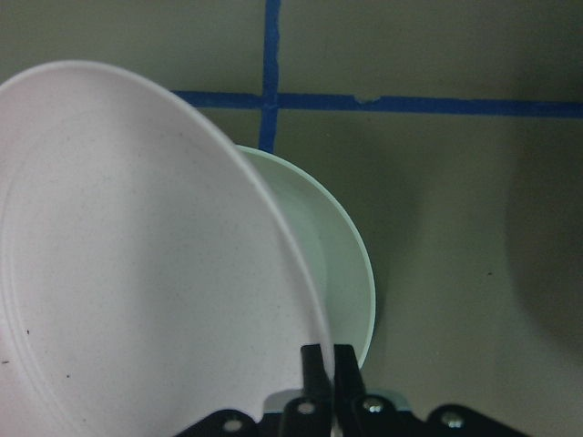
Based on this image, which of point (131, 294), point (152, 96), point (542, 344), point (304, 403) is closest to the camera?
point (304, 403)

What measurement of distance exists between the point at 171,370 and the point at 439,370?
0.605 feet

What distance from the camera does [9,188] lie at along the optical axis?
192 mm

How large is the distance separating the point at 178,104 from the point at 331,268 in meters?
0.146

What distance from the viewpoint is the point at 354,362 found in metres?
0.144

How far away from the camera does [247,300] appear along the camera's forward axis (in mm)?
175

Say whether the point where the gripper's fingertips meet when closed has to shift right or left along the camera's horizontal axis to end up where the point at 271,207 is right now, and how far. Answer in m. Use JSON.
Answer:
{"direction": "left", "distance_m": 0.021}

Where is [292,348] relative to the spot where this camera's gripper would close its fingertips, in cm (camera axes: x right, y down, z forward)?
(-1.3, -0.6, 0.9)

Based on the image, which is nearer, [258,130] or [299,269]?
[299,269]

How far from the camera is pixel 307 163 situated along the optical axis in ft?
0.887

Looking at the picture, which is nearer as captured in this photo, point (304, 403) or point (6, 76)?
point (304, 403)

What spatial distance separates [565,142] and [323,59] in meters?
0.160

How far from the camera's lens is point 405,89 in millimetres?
263

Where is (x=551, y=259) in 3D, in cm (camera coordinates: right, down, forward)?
(16.7, 2.5, 27.4)

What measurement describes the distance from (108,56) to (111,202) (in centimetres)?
13.3

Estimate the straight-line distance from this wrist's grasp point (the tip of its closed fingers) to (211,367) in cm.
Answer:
5.5

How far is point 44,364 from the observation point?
208 millimetres

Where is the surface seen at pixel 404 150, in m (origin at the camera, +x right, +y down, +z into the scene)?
(0.070, -0.044, 0.268)

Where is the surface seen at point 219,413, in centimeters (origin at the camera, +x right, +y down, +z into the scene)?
(-1.9, 5.0, 10.9)

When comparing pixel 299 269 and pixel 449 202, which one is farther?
pixel 449 202

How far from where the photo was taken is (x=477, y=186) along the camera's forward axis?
0.883 feet

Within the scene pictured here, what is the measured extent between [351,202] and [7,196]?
18.6 centimetres

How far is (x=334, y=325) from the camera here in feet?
0.896

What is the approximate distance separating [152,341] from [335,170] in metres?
0.149

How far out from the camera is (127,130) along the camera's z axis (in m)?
0.171

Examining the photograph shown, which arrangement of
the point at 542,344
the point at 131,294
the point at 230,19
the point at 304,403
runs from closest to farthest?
the point at 304,403, the point at 131,294, the point at 230,19, the point at 542,344

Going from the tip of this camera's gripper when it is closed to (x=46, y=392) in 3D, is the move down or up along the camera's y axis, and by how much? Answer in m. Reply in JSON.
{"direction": "down", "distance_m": 0.030}
